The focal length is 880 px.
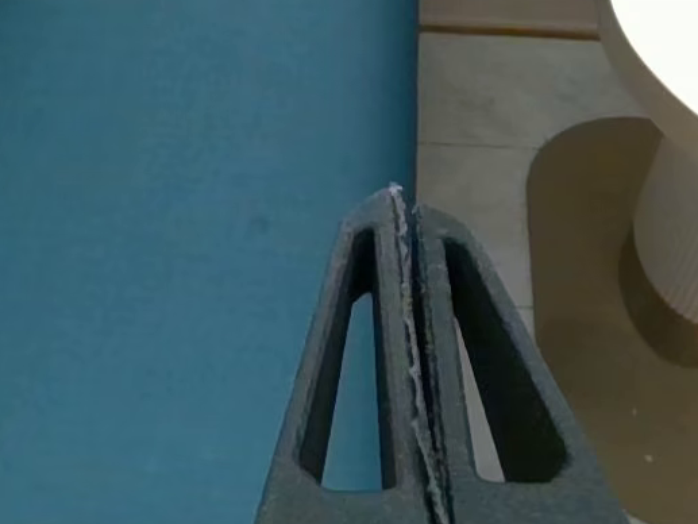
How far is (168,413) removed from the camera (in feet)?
1.99

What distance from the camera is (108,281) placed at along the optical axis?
26.59 inches

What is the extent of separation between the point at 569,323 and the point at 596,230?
182mm

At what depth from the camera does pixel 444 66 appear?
1.55 meters

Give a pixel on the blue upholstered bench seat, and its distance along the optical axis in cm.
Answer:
(60, 238), 70.2 cm

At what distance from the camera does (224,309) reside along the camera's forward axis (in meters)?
0.66

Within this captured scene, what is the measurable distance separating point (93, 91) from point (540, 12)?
1.00 meters

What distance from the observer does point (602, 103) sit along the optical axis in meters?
1.49

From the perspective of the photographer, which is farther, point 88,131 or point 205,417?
point 88,131

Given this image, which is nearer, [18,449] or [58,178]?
[18,449]

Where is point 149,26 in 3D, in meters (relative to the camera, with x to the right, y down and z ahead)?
(-0.204, -0.240, 0.888)

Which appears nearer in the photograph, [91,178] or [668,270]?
[91,178]

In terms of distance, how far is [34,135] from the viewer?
78.0 centimetres

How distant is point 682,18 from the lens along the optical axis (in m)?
0.42

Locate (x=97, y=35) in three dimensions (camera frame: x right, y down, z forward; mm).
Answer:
(-253, -228, 877)

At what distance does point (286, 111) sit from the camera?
0.81 metres

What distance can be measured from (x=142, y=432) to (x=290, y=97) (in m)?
0.36

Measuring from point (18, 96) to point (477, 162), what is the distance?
77.4 cm
